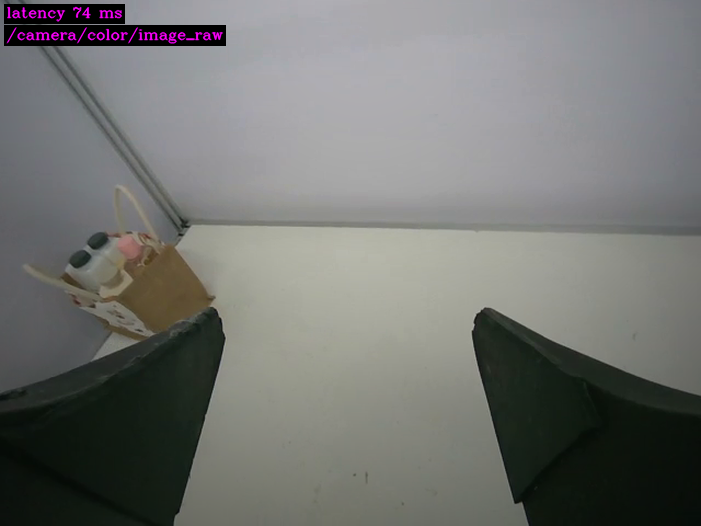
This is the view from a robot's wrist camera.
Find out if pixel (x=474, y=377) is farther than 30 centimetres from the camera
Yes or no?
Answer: Yes
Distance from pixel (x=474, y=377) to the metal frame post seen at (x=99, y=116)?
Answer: Approx. 90 centimetres
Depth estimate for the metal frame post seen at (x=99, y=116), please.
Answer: Approx. 89 centimetres
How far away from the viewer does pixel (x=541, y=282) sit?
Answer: Approx. 67 centimetres
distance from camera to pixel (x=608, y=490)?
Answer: Approx. 7 centimetres
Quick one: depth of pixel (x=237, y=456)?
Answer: Approx. 61 centimetres
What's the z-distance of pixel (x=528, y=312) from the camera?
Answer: Approx. 64 centimetres
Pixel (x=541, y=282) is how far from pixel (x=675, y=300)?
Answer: Approx. 18 centimetres
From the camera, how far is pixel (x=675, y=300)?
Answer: Approx. 59 centimetres
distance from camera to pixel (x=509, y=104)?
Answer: Approx. 64 centimetres
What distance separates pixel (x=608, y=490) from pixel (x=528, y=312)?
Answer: Approx. 61 centimetres
